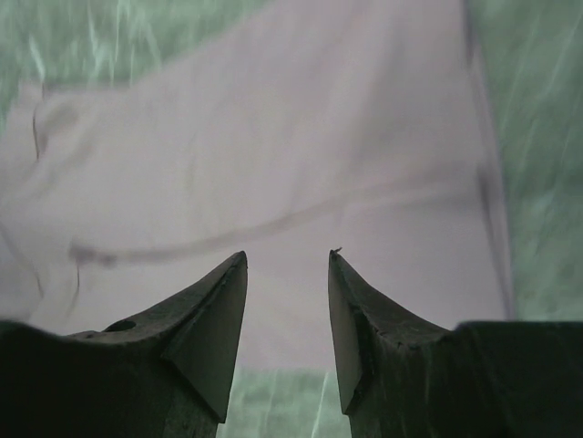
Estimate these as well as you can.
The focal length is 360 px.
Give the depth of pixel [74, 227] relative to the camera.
Roughly 32cm.
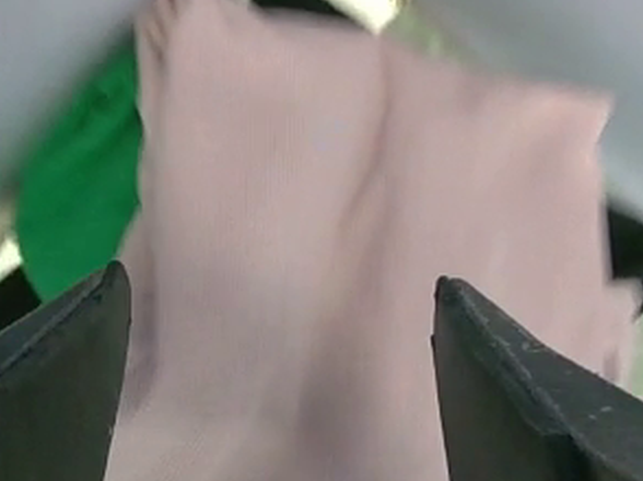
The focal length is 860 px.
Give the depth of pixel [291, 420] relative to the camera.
Roughly 26cm.
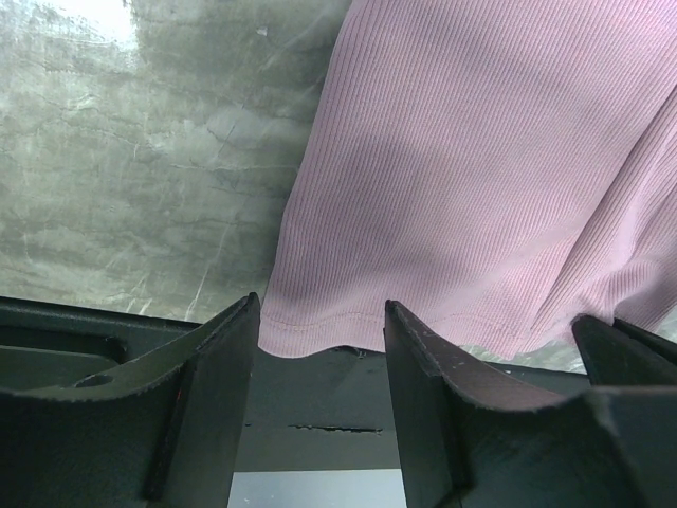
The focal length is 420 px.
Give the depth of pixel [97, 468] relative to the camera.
Roughly 6cm.
